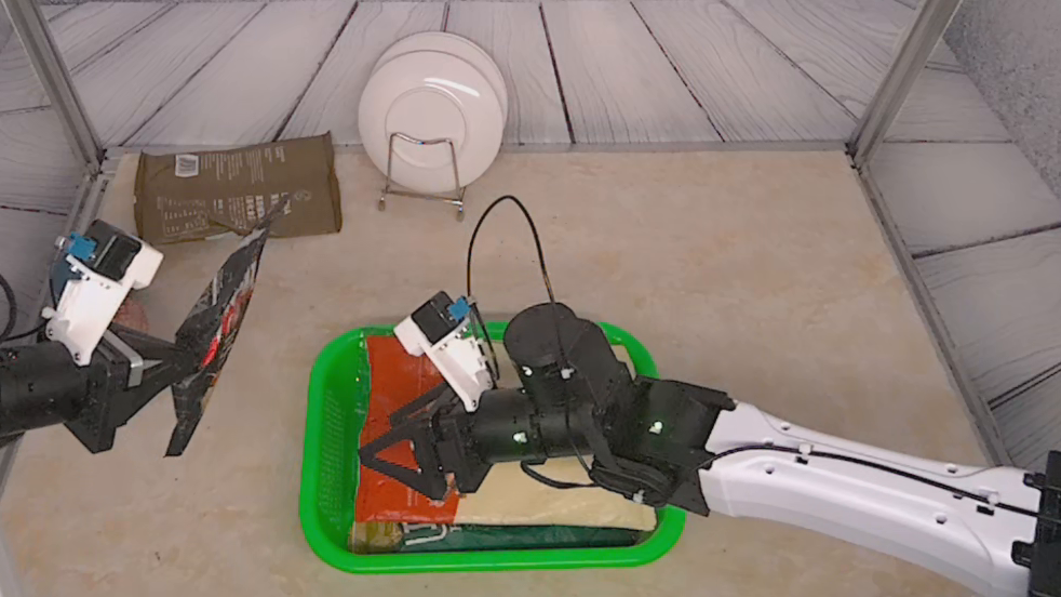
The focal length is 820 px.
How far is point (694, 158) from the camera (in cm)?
122.4
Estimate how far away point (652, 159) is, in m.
1.217
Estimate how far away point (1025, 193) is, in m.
0.936
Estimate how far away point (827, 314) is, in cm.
105.4
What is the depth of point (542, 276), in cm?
53.6
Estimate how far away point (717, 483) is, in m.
0.526
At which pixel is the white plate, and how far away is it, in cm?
(434, 107), 108.3 cm
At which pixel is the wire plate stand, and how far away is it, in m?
(456, 195), 1.142 m
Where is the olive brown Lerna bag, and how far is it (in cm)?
(239, 188), 117.0 cm
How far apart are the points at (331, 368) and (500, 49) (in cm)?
50.2
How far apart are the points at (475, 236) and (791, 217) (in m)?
0.713
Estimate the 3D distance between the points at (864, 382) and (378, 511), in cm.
61.1
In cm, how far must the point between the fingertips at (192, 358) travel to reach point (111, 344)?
9.2
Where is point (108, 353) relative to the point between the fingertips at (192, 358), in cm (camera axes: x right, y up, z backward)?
-2.8, 2.1, 9.7
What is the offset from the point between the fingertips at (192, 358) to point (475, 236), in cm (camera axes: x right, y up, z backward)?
22.3, 9.7, 0.7
